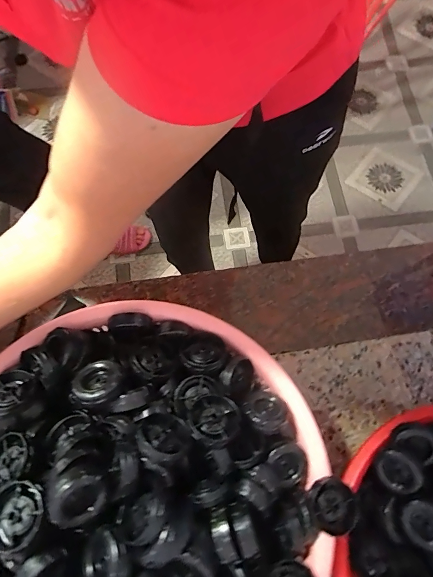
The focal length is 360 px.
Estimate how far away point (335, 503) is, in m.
0.336
